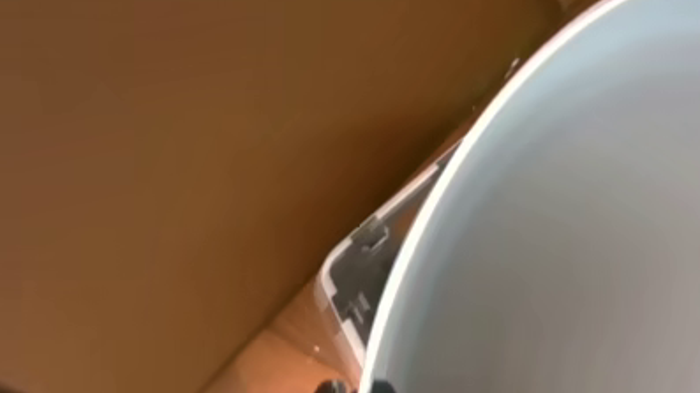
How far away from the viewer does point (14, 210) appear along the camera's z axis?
48.2 cm

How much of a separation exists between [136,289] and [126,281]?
15 millimetres

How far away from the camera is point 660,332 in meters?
0.133

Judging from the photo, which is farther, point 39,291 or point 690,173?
point 39,291

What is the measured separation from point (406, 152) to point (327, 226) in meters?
0.121

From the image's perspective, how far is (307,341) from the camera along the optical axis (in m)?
0.597

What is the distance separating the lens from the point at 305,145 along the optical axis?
581mm

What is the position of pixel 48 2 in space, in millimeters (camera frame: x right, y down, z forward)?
(-224, -144, 431)

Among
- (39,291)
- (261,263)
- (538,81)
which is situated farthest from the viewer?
(261,263)

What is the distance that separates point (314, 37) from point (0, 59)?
0.256 metres

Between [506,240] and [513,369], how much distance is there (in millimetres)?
28

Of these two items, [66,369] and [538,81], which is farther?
[66,369]

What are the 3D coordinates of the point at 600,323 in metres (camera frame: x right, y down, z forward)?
(0.058, 0.029, 0.129)

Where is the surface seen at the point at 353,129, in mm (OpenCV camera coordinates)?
(4, -69, 597)

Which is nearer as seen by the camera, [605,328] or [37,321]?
[605,328]

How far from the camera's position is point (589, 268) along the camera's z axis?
128 millimetres

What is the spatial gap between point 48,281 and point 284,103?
271 mm

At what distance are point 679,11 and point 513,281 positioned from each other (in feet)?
0.217

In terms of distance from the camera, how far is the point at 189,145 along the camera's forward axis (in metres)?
0.528

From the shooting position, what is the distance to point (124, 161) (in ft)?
1.665

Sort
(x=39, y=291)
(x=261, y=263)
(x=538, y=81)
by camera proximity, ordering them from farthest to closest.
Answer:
1. (x=261, y=263)
2. (x=39, y=291)
3. (x=538, y=81)

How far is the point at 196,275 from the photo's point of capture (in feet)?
1.927

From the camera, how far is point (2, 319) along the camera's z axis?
516mm
